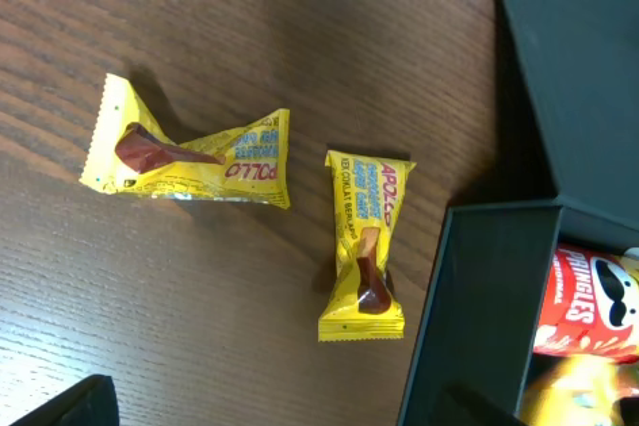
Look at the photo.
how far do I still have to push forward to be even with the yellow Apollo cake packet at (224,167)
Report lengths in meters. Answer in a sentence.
To be level with the yellow Apollo cake packet at (224,167), the gripper must still advance 0.133 m.
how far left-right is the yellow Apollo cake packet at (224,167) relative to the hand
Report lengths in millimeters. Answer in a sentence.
For the fingers to line up with the yellow Apollo cake packet at (224,167), the hand should shift 22 mm left.
